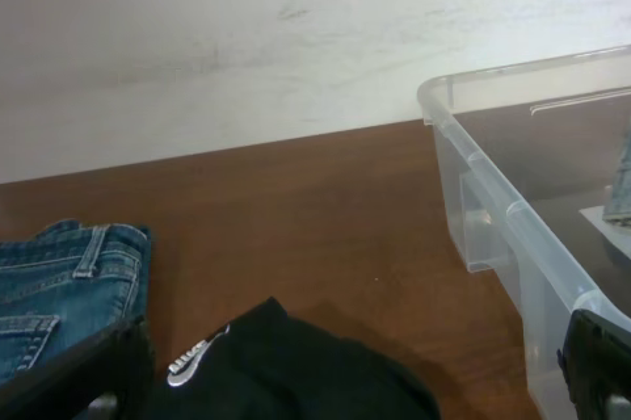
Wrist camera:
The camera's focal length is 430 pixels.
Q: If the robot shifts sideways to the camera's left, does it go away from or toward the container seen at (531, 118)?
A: away from
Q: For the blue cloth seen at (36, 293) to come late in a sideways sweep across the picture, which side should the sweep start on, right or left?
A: right
